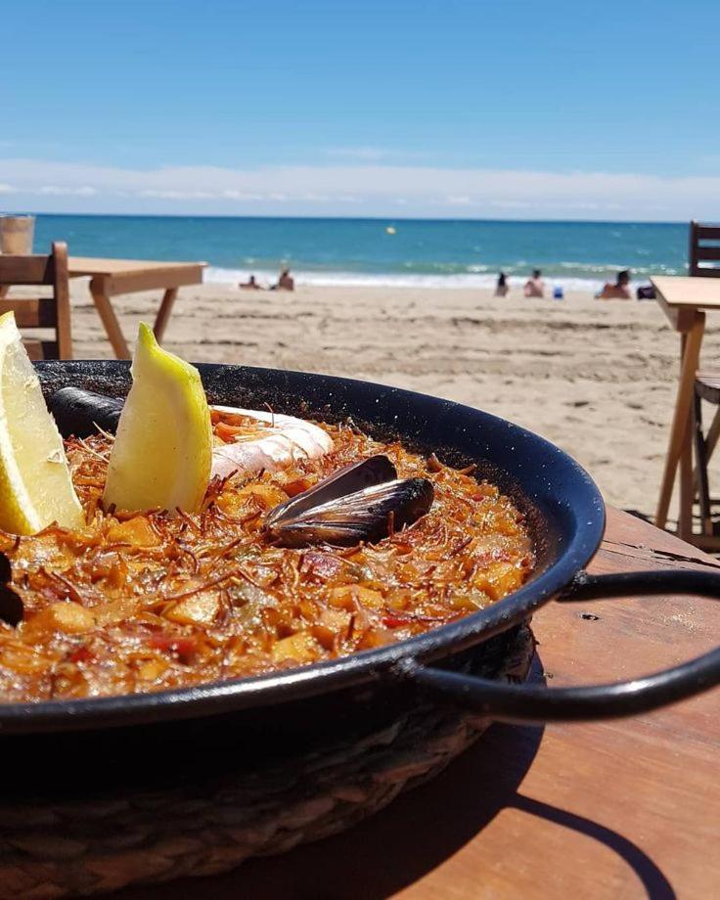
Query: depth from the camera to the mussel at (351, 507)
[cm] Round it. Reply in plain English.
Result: I'd say 48 centimetres.
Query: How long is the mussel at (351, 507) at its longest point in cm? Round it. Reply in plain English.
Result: Around 6 centimetres long.
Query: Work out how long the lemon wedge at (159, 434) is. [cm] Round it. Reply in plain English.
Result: Maybe 6 centimetres.
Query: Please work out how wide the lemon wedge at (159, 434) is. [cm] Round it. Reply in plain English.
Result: It's about 3 centimetres across.
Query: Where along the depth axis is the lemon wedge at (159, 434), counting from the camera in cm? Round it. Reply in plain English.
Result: Around 47 centimetres.
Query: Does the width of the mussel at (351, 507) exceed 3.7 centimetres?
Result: No.
